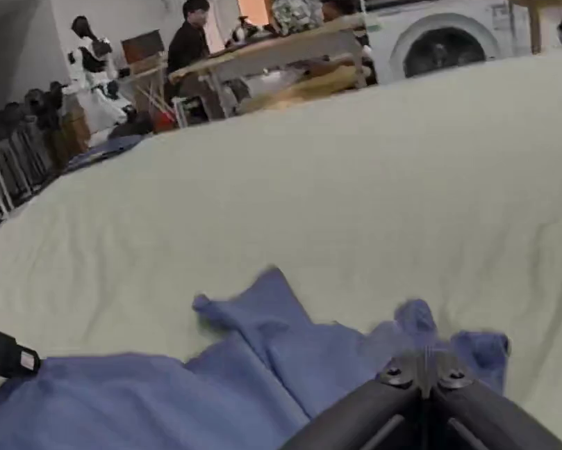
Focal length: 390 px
excess range of pixel <311, 106> relative to pixel <175, 357> ... 0.546 m.
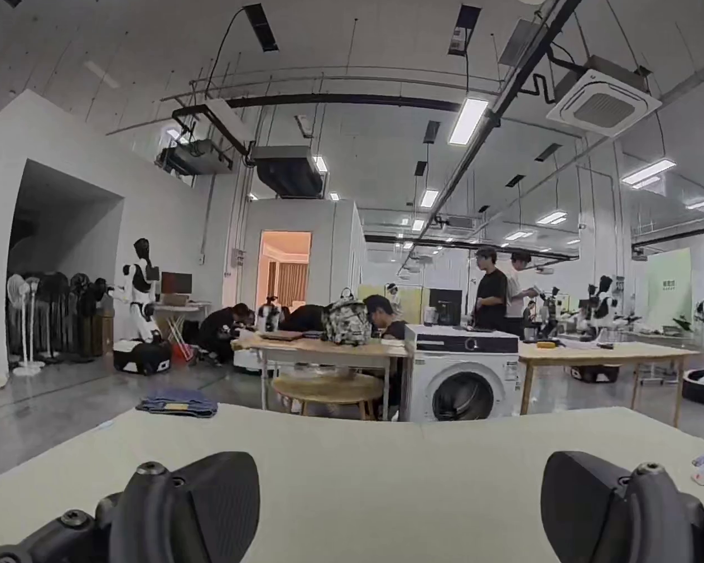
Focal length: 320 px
excess range of pixel <337, 60> relative to pixel <502, 340> ... 3.323 m.
